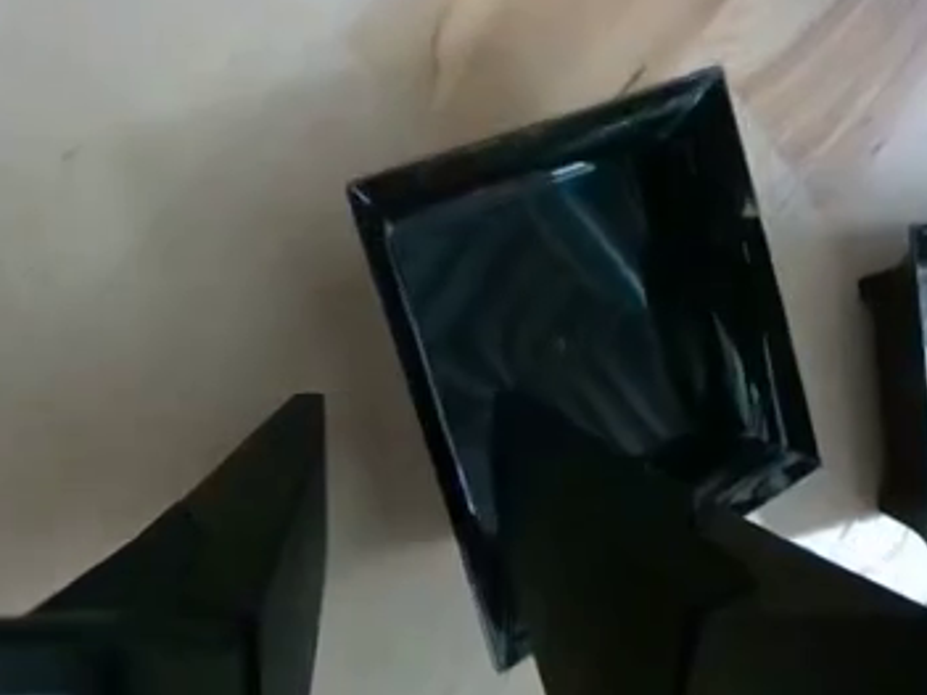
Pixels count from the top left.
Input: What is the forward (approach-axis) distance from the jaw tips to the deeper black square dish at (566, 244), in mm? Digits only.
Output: 23
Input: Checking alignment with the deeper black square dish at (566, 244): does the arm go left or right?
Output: right
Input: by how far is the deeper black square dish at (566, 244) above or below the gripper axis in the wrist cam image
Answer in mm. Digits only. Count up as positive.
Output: 19
